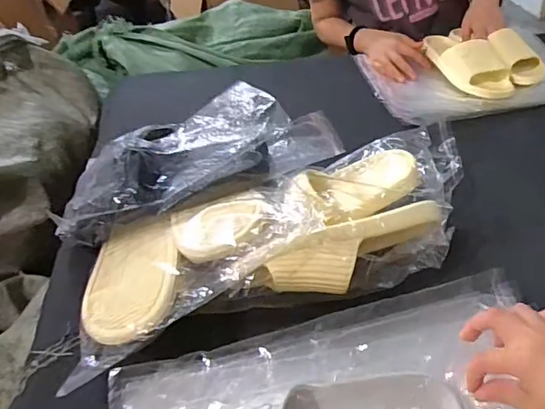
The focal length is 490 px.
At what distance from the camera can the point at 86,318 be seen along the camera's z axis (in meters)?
0.523

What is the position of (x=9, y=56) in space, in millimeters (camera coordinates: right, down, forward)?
(-497, -290, 1031)

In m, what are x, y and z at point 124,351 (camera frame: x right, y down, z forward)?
(-0.129, 0.132, 0.485)

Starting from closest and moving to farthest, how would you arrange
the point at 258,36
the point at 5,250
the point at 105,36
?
the point at 5,250
the point at 105,36
the point at 258,36

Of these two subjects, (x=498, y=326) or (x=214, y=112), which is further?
(x=214, y=112)

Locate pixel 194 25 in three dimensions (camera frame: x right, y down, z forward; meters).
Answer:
(-0.194, -0.468, 1.294)

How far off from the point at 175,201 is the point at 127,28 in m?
0.705

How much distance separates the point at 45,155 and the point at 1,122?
88 millimetres

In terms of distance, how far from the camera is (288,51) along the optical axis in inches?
48.29

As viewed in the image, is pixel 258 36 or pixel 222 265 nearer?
pixel 222 265

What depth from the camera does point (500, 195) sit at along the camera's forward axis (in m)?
0.668

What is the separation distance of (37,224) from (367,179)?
635mm

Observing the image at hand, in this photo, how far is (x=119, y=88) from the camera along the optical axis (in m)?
1.096

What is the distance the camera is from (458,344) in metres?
0.448

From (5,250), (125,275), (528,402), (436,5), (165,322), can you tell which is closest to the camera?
(528,402)

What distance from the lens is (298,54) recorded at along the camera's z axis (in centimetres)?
124.1

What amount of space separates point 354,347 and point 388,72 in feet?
2.053

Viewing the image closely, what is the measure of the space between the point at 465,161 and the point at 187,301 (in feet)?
1.569

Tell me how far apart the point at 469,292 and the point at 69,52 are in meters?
1.085

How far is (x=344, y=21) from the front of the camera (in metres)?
1.151

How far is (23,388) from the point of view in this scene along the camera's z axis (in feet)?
1.877

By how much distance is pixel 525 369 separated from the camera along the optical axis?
345 mm

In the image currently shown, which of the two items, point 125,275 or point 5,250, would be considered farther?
point 5,250
